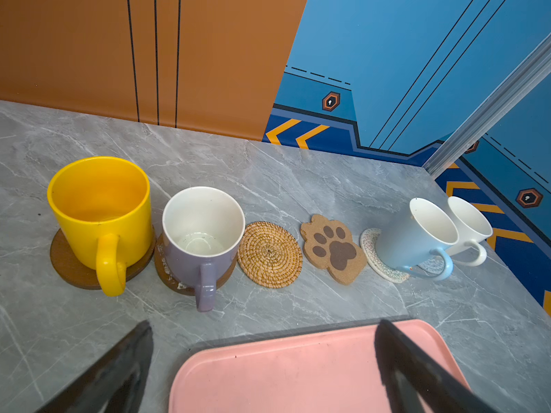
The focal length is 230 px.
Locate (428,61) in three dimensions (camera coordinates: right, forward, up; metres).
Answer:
(0.343, 0.533, 0.305)

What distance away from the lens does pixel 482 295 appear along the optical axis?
477 millimetres

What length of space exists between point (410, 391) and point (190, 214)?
25.9 cm

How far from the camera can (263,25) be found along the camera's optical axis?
40.5 centimetres

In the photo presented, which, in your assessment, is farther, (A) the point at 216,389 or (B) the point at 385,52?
(B) the point at 385,52

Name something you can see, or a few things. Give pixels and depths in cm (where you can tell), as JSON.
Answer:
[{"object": "tan woven coaster", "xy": [270, 255], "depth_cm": 35.7}, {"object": "worktop", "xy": [300, 171], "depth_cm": 52.6}, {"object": "yellow cup", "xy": [100, 211]}, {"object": "dark brown coaster", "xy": [67, 266], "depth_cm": 24.8}, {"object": "light-blue cup", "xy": [414, 236], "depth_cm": 36.1}]

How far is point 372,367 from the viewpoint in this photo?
1.019 feet

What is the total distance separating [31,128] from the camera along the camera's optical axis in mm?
351

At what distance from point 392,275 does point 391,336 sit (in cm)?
37.6

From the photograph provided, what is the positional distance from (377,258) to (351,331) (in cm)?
15.5

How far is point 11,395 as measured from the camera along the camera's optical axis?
189 mm

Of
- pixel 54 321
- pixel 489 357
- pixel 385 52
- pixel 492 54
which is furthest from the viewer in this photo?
pixel 492 54

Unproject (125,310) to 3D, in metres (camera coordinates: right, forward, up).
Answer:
(-0.168, 0.254, -0.109)

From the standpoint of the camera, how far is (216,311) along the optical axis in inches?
11.30

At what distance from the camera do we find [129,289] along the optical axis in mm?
267

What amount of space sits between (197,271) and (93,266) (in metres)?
0.111

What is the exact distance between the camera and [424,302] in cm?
41.5

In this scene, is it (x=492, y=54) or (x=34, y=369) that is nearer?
(x=34, y=369)
